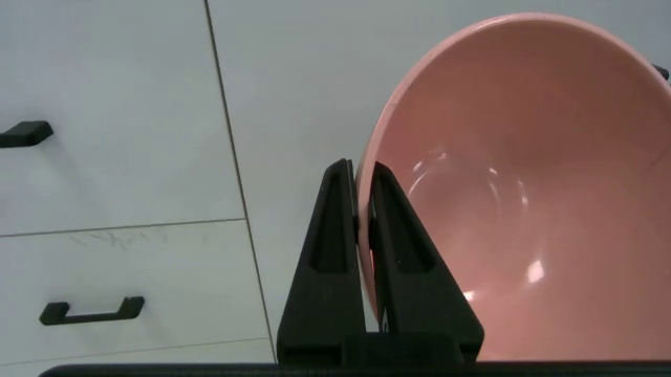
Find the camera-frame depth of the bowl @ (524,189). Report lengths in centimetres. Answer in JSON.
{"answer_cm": 17.7}
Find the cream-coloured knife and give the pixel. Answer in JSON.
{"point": null}
